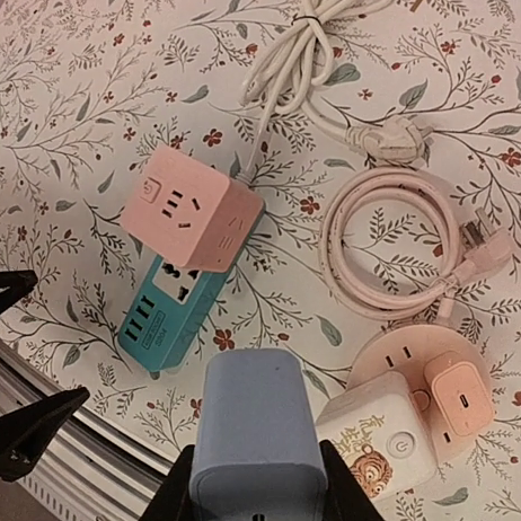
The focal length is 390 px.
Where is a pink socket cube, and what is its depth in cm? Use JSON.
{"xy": [192, 213], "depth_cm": 21.4}
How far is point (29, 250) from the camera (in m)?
0.384
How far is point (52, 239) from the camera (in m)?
0.372
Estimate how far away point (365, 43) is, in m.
0.280
